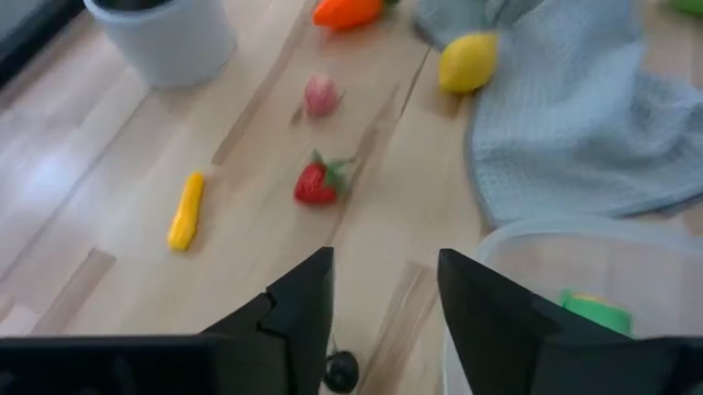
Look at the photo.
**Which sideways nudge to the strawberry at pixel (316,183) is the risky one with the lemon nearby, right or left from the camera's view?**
right

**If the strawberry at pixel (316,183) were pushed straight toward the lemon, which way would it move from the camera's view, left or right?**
right

